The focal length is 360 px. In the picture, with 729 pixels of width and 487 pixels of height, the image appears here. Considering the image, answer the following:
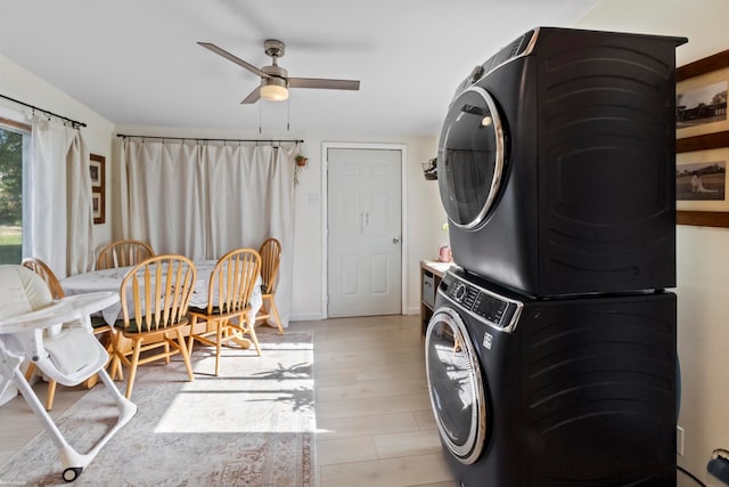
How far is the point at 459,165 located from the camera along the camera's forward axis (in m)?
1.42

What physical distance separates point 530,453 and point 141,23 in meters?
2.54

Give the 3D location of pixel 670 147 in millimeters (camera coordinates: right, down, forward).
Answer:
(997, -312, 1170)

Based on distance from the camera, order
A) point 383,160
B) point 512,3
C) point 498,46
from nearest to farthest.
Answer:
point 512,3, point 498,46, point 383,160

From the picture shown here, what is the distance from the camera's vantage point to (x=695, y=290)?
1340 mm

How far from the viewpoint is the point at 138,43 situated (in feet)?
6.72

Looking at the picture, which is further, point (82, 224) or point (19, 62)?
point (82, 224)

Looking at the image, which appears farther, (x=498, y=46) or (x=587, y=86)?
(x=498, y=46)

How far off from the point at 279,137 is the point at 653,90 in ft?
11.7

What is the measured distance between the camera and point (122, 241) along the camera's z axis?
11.6 ft

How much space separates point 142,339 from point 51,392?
59cm

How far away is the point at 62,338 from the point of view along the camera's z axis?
1.77 m

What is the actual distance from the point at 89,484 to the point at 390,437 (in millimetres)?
1415

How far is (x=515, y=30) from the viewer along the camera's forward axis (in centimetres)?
192

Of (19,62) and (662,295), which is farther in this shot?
(19,62)

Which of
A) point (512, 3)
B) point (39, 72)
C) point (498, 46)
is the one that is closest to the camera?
point (512, 3)

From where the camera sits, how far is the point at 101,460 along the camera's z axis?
1.77 m

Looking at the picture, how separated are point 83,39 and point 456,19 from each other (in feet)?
6.71

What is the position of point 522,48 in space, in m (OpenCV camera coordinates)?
(0.48, -0.59, 1.08)

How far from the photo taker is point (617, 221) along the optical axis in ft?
3.72

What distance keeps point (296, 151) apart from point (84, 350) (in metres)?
2.79

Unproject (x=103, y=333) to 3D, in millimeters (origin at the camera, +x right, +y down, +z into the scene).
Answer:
(-2052, 706, 2818)

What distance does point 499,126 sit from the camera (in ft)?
3.67
